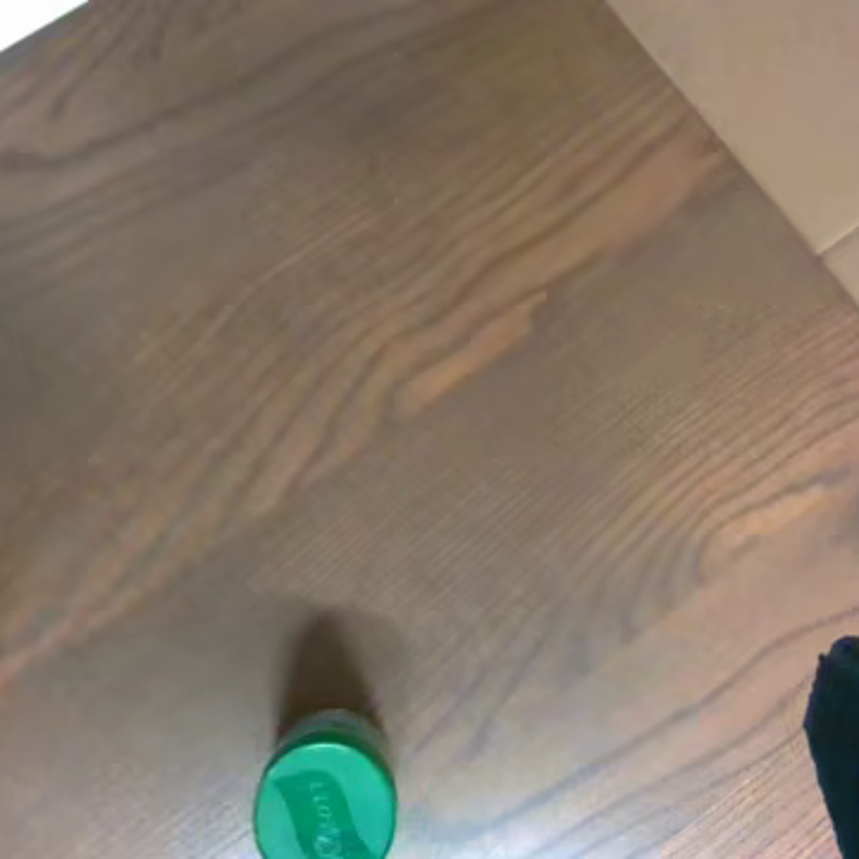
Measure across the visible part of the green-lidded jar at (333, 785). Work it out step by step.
True size ≈ 6.1 cm
Edge pixels: (261, 785), (394, 785)
Size in pixels = 394 − 261 = 133 px
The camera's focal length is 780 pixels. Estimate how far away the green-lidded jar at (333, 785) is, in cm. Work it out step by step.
Distance = focal length × true size ÷ size in pixels = 780 × 6.1 ÷ 133 = 35.8 cm
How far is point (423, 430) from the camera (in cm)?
46.6
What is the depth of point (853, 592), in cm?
45.3
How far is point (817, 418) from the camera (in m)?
0.470
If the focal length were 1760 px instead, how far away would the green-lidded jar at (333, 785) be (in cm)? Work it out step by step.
Distance = focal length × true size ÷ size in pixels = 1760 × 6.1 ÷ 133 = 80.7 cm
